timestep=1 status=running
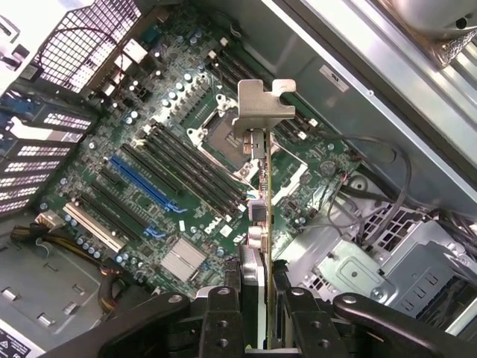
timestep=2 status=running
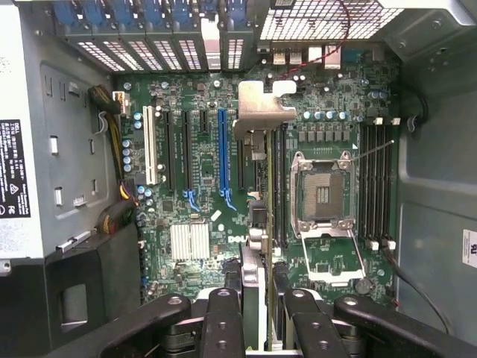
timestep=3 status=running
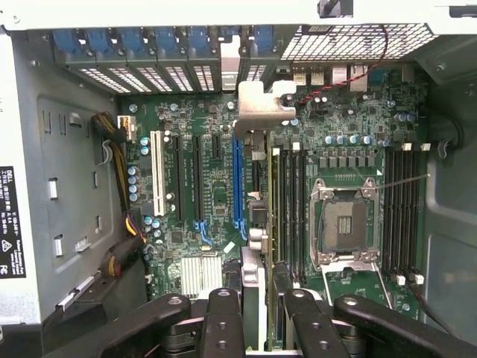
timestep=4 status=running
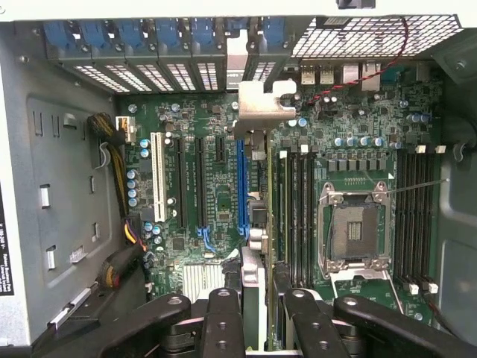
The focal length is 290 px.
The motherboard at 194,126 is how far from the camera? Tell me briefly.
The motherboard at 194,126 sits about 11.4 in away.
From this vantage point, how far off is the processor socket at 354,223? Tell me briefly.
The processor socket at 354,223 sits about 11.9 in away.
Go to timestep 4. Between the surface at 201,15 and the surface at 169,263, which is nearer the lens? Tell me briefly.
That would be the surface at 201,15.
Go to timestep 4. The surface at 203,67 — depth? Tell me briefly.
Close to 8.0 in.
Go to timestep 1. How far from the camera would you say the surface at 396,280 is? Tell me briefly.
About 12.1 in from the camera.
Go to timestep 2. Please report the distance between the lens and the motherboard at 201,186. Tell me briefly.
About 13.4 in from the camera.
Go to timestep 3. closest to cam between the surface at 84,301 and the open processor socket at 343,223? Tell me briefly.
The surface at 84,301 sits closer.
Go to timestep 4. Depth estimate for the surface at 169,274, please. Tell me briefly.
Around 11.9 in.
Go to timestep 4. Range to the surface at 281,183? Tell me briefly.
Approximately 11.6 in.
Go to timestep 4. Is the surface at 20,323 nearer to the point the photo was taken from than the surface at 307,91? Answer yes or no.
yes
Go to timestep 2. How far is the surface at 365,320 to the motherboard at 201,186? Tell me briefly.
It comes to 10.4 in.
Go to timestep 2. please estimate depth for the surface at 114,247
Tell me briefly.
Maybe 10.2 in.
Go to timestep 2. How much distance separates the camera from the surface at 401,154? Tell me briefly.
Roughly 13.5 in from the viewpoint.
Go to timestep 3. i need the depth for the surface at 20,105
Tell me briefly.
The surface at 20,105 sits about 6.3 in away.
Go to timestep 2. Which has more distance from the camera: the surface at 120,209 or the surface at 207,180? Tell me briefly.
The farther one is the surface at 207,180.
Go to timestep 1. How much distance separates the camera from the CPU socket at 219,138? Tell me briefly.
Its depth is about 14.4 in.
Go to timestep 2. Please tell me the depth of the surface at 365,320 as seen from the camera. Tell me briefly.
Roughly 3.7 in from the viewpoint.
